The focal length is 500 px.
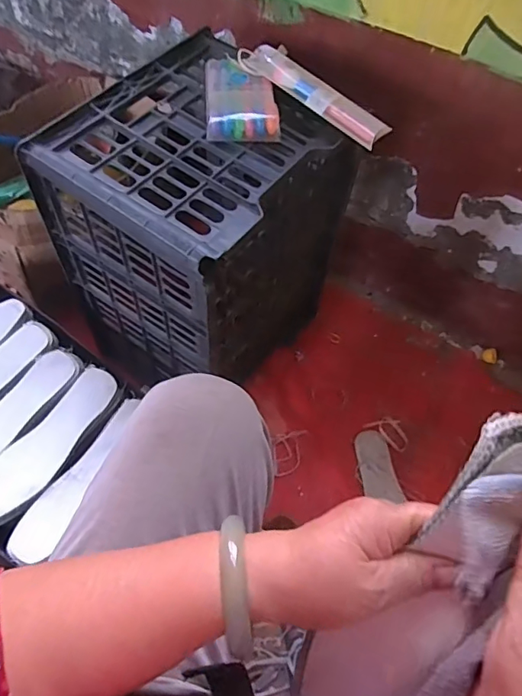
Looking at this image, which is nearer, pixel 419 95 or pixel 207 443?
pixel 207 443

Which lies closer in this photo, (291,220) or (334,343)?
(291,220)

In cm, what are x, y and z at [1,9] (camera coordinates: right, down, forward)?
(-51.0, -66.6, 99.3)

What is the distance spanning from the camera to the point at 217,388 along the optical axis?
0.458 meters

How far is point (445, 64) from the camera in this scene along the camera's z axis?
2.224 ft

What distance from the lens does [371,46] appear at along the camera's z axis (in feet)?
2.330

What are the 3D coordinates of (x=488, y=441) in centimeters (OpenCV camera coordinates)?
(11.7, 4.8, 25.9)

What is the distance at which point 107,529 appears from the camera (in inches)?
15.60

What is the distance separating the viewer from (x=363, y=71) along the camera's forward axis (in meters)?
0.744

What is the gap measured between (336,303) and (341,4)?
0.535m

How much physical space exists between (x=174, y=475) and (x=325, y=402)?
22.13 inches

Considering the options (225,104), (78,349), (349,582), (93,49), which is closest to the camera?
(349,582)

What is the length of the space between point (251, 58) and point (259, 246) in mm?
236

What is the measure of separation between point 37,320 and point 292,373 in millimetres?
455

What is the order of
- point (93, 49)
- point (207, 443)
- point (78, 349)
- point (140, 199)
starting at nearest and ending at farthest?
point (207, 443) < point (140, 199) < point (78, 349) < point (93, 49)

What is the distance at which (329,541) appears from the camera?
0.881 feet

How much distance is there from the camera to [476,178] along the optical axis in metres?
0.777

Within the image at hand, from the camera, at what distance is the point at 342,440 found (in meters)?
0.906

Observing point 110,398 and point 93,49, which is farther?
point 93,49

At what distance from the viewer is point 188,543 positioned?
0.295m

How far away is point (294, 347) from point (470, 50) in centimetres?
55.4

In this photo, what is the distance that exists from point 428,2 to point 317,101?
19.9cm

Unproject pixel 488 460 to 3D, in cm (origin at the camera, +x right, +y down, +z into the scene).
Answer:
(11.5, 5.7, 25.6)
